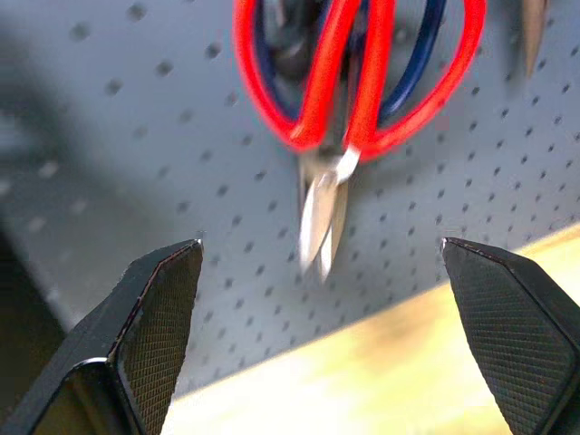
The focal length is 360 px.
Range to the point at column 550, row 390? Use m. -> 0.062 meters
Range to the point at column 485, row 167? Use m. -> 0.265 meters
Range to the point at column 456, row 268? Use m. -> 0.099 meters
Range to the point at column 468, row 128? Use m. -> 0.238 meters
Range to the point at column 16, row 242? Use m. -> 0.213 meters
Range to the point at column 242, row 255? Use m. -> 0.264 meters
